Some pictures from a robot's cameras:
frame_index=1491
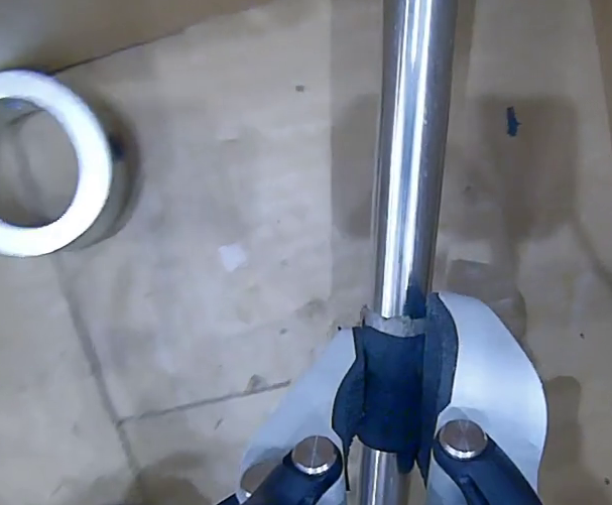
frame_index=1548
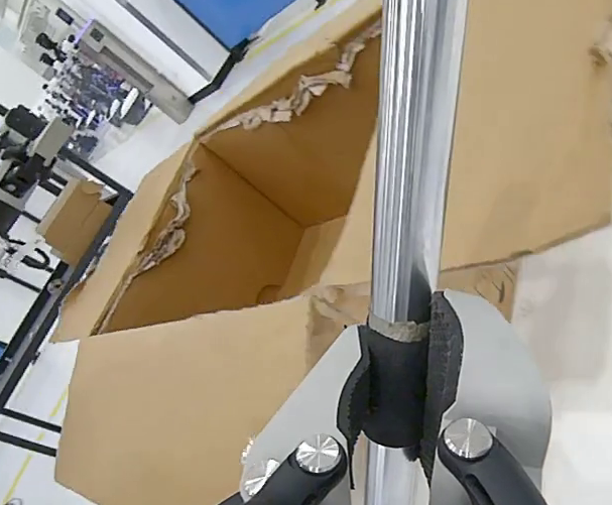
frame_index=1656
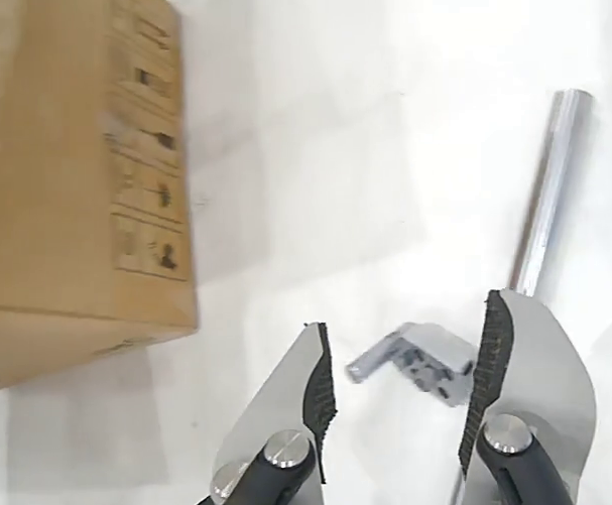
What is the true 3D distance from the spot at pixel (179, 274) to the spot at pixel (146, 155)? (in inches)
3.0 inches.
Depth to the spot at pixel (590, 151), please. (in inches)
7.5 inches.
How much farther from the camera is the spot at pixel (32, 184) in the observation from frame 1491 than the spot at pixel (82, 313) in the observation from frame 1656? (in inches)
12.9 inches.
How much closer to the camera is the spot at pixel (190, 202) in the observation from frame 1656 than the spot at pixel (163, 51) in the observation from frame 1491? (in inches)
9.1 inches.
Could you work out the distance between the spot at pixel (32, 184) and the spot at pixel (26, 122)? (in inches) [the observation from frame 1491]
2.6 inches.
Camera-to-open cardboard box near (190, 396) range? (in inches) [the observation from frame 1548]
11.3 inches.
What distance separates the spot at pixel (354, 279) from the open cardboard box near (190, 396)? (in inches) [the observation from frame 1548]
5.1 inches.
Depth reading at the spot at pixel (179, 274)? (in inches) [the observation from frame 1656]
13.0 inches.
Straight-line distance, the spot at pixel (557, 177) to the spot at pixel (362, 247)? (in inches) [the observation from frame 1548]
3.8 inches.
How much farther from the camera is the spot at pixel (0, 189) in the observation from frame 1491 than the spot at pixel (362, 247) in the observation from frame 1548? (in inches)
13.9 inches.
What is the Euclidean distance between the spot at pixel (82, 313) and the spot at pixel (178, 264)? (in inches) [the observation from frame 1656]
2.7 inches.
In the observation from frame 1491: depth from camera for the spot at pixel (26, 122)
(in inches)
23.8 inches.
